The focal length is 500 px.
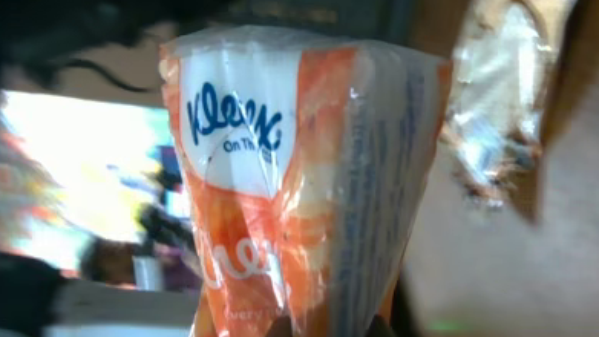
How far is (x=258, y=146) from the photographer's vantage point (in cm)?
9.2

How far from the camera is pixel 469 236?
43.3 centimetres

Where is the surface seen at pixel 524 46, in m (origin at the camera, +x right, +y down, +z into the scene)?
(0.154, -0.083, 0.331)

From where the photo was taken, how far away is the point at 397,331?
58.6 cm

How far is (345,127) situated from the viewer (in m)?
0.08

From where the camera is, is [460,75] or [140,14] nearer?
[140,14]

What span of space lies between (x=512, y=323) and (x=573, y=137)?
14.7 cm

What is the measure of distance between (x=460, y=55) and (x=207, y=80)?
42.1 cm

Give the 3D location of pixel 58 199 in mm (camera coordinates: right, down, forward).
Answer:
(-1312, 171, 2773)

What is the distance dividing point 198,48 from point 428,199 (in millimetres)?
458

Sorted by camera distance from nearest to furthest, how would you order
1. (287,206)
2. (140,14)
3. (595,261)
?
(287,206)
(595,261)
(140,14)

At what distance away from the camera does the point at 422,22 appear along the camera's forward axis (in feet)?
1.88

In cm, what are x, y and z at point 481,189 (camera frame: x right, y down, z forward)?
(14.2, 1.6, 38.1)

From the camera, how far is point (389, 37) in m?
0.63

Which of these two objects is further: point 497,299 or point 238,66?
point 497,299

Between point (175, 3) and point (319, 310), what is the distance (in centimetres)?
27.6

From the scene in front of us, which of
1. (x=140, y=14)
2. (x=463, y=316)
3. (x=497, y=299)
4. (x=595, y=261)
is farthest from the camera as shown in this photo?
(x=463, y=316)

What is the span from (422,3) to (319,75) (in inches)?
21.53

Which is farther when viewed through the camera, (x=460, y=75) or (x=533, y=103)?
(x=460, y=75)

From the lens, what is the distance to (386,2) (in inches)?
23.75

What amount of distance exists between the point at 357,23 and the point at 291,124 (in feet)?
1.82

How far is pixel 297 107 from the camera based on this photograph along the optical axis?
85mm

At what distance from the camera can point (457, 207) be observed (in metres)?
0.46
